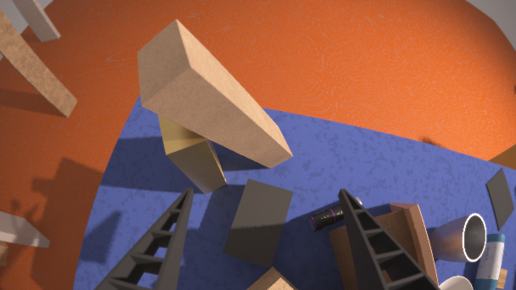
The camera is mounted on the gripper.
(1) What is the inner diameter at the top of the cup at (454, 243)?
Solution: 0.061 meters
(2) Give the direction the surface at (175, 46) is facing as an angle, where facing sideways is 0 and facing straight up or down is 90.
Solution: 66°
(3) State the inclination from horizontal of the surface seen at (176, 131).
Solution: 0°
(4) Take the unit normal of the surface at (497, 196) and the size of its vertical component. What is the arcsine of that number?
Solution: 90°
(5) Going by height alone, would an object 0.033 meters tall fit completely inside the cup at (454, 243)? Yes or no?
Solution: yes
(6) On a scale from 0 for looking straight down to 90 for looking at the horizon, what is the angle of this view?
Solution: 24°
